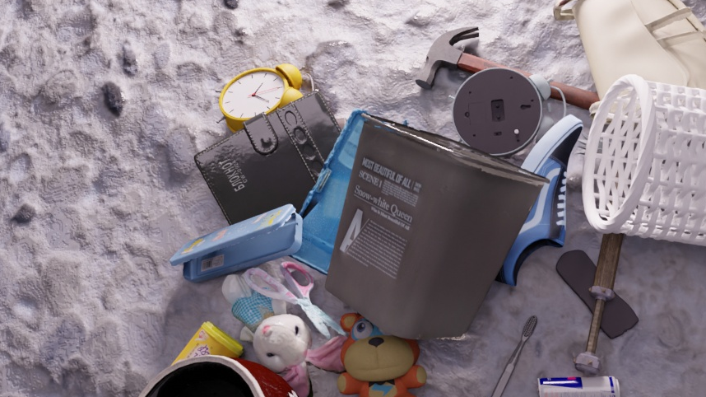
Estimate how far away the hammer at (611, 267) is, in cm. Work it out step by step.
Edge pixels: (597, 139), (579, 371)
Actual span across the view: about 29.8 cm
Span in pixels = sqrt((597 - 579)^2 + (371 - 139)^2) = 233 px
Focal length: about 760 px
Distance = focal length * actual span / span in pixels = 760 * 29.8 / 233 = 97.2 cm
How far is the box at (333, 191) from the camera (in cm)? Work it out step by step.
Edge pixels: (354, 109), (314, 269)
Actual span across the view: about 22.3 cm
Span in pixels = sqrt((354 - 314)^2 + (269 - 109)^2) = 165 px
Distance = focal length * actual span / span in pixels = 760 * 22.3 / 165 = 102.7 cm
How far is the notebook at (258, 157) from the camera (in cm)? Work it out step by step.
Edge pixels: (212, 196), (340, 127)
Actual span across the view: about 21.0 cm
Span in pixels = sqrt((340 - 212)^2 + (196 - 127)^2) = 145 px
Distance = focal length * actual span / span in pixels = 760 * 21.0 / 145 = 110.1 cm
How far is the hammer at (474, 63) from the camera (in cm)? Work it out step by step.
Edge pixels: (417, 76), (599, 98)
Actual span across the view: about 26.5 cm
Span in pixels = sqrt((599 - 417)^2 + (98 - 76)^2) = 183 px
Distance = focal length * actual span / span in pixels = 760 * 26.5 / 183 = 110.1 cm
